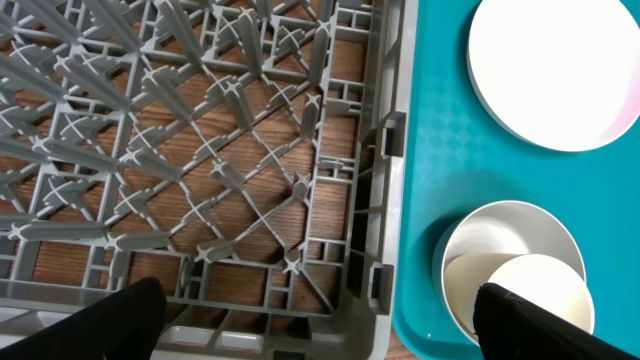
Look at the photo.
| lateral move to align with the white cup (millimetres; use signs: + is right) | +139 |
| fingertips → the teal tray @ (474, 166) (millimetres) | 266 |
| tool tip to the dish rack @ (185, 24) (millimetres) | 221 |
| end effector advance needed to reach the white cup (millimetres) | 91 |
